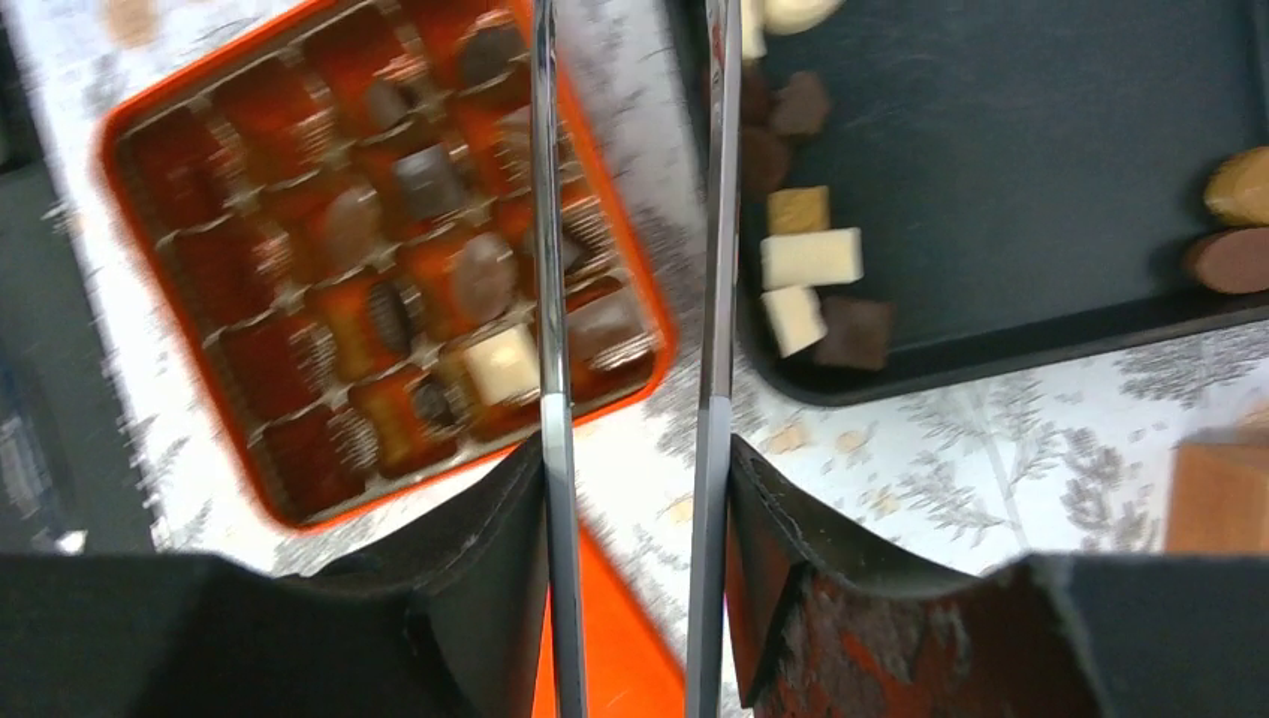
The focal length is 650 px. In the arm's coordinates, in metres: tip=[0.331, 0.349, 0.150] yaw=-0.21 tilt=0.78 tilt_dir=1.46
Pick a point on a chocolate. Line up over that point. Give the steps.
Chocolate: pixel (852, 347)
Spot straight below the gripper: (673, 375)
Offset right in the picture: about 0.074 m
Offset up in the picture: about 0.014 m
Picture right, in the arm's axes = (cos(yaw), sin(yaw)) = (cos(-0.21), sin(-0.21)) = (0.978, -0.208)
Picture up, in the arm's axes = (-sin(yaw), cos(yaw)) = (0.208, 0.978)
Move = offset right * picture right + offset up * picture up = 0.074 * (0.978, -0.208) + 0.014 * (0.208, 0.978) = (0.075, -0.002) m
Goal = tip + move = (0.331, 0.349) + (0.075, -0.002) = (0.406, 0.347) m
Distance to move = sqrt(0.075^2 + (-0.002)^2) = 0.075 m
Lined up before the move (within 0.02 m)? 0.075 >= 0.02, so no
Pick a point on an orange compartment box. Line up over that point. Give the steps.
Orange compartment box: pixel (315, 165)
Spot straight below the gripper: (673, 375)
Offset right in the picture: about -0.153 m
Offset up in the picture: about 0.093 m
Picture right, in the arm's axes = (cos(yaw), sin(yaw)) = (cos(-0.21), sin(-0.21)) = (0.978, -0.208)
Picture up, in the arm's axes = (-sin(yaw), cos(yaw)) = (0.208, 0.978)
Move = offset right * picture right + offset up * picture up = -0.153 * (0.978, -0.208) + 0.093 * (0.208, 0.978) = (-0.130, 0.123) m
Goal = tip + move = (0.331, 0.349) + (-0.130, 0.123) = (0.201, 0.472) m
Distance to move = sqrt((-0.130)^2 + 0.123^2) = 0.179 m
Lined up before the move (within 0.02 m)? 0.179 >= 0.02, so no
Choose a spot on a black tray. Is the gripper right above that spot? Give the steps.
Black tray: pixel (1037, 120)
Spot straight below the gripper: (673, 375)
Offset right in the picture: about 0.150 m
Offset up in the picture: about 0.106 m
Picture right, in the arm's axes = (cos(yaw), sin(yaw)) = (cos(-0.21), sin(-0.21)) = (0.978, -0.208)
Picture up, in the arm's axes = (-sin(yaw), cos(yaw)) = (0.208, 0.978)
Move = offset right * picture right + offset up * picture up = 0.150 * (0.978, -0.208) + 0.106 * (0.208, 0.978) = (0.169, 0.072) m
Goal = tip + move = (0.331, 0.349) + (0.169, 0.072) = (0.500, 0.421) m
Distance to move = sqrt(0.169^2 + 0.072^2) = 0.184 m
Lined up (within 0.02 m)? 0.184 >= 0.02, so no
